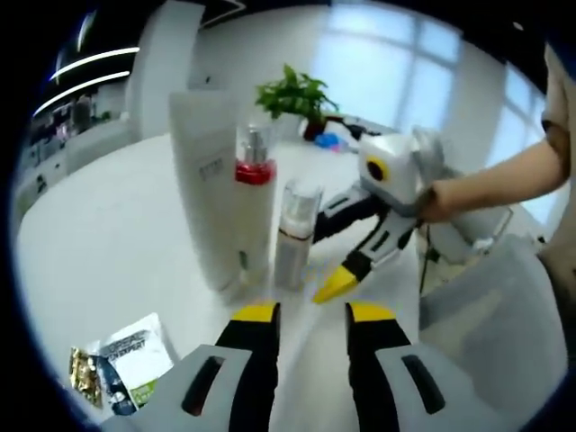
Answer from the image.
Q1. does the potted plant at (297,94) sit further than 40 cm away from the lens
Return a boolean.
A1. True

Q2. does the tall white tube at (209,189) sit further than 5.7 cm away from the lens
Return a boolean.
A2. True

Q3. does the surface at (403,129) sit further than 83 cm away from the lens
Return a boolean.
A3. True

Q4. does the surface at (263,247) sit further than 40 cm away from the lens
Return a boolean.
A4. False

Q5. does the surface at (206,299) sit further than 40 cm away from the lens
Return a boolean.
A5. False

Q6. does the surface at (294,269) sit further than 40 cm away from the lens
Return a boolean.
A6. False

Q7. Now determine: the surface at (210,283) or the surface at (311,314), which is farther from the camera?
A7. The surface at (311,314).

